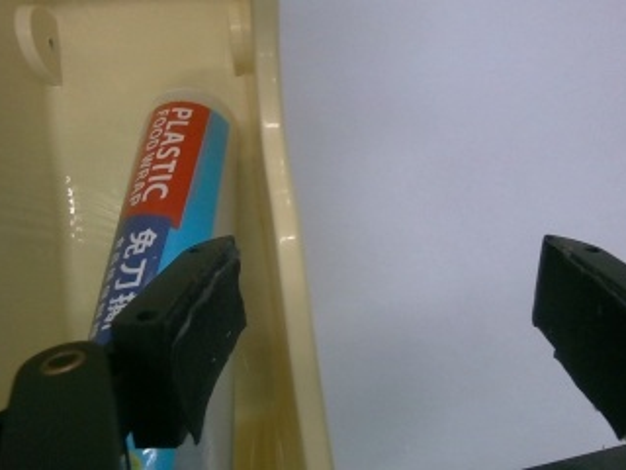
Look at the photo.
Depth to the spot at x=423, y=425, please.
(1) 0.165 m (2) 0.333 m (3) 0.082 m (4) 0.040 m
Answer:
(2) 0.333 m
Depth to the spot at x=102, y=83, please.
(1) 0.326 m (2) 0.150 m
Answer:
(1) 0.326 m
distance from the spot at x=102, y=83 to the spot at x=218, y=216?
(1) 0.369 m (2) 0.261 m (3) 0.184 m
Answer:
(3) 0.184 m
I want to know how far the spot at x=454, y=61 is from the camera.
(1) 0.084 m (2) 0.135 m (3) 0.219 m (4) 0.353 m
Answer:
(4) 0.353 m
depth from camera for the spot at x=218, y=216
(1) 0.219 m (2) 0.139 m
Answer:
(1) 0.219 m
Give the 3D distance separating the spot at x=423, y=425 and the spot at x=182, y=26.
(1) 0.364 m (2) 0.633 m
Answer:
(1) 0.364 m
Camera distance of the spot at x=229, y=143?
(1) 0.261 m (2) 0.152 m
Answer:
(1) 0.261 m
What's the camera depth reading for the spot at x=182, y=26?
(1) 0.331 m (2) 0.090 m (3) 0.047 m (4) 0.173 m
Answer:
(1) 0.331 m
